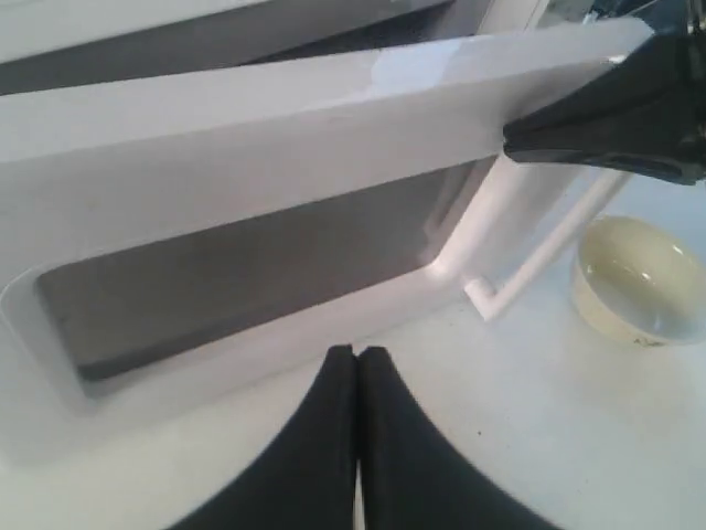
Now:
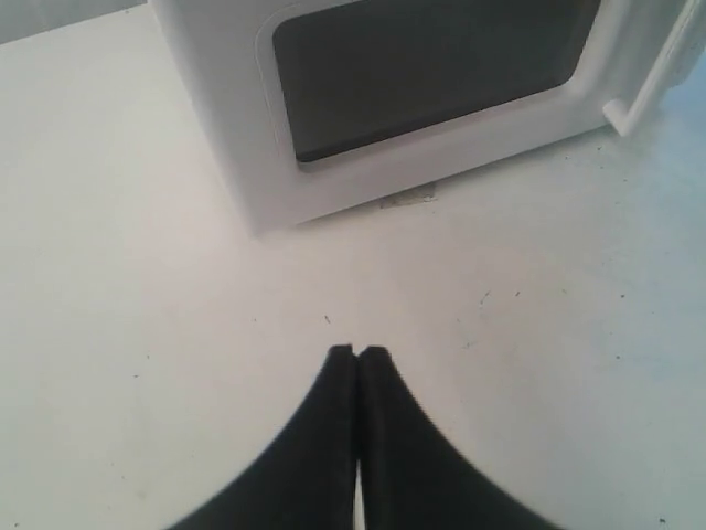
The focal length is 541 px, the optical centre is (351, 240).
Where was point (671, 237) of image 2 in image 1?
[508, 359]
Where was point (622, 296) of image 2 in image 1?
[483, 439]
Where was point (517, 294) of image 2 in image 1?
hidden
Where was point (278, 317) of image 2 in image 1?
out of view
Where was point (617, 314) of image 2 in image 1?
[483, 462]
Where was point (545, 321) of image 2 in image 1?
hidden
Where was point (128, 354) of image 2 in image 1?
out of view
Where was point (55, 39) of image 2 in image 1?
out of view
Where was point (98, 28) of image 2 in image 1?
out of view
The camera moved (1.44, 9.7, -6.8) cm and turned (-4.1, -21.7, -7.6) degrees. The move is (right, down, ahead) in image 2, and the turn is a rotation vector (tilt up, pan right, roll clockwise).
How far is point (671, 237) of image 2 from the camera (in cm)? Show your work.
In image 1: (508, 359)
Lens distortion: small
Corrected for the turn = (508, 359) rotated by (4.1, 21.7, 7.6) degrees = (746, 378)
Shift in y = 378 - 237 = 141 px
Pixels from centre = 378 - 240 = 138 px
Depth = (focal length * move down - pixels from centre * move ahead) / shift = (541 * 9.7 - 138 * (-6.8)) / 141 = (5247.7 - (-938.4)) / 141 = 6186.1 / 141 = 43.9 cm
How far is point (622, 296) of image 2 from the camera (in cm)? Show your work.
In image 1: (483, 439)
Lens distortion: small
Corrected for the turn = (483, 439) rotated by (4.1, 21.7, 7.6) degrees = (695, 459)
Shift in y = 459 - 296 = 163 px
Pixels from centre = 459 - 240 = 219 px
Depth = (focal length * move down - pixels from centre * move ahead) / shift = (541 * 9.7 - 219 * (-6.8)) / 163 = (5247.7 - (-1489.2)) / 163 = 6736.9 / 163 = 41.3 cm
